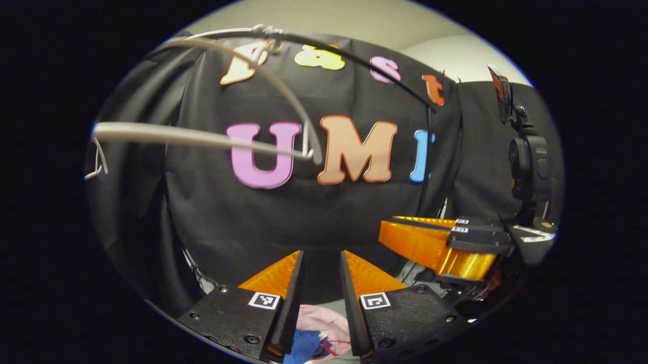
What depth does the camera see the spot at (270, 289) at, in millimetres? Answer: The spot at (270, 289) sits about 75 mm away.
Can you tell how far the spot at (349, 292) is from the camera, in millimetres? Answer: The spot at (349, 292) sits about 75 mm away.
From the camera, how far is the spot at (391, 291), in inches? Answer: Looks like 2.5 in.
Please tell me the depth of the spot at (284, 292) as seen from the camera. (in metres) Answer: 0.074 m or so.
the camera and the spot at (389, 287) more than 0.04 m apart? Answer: Yes
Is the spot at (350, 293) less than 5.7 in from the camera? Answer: Yes
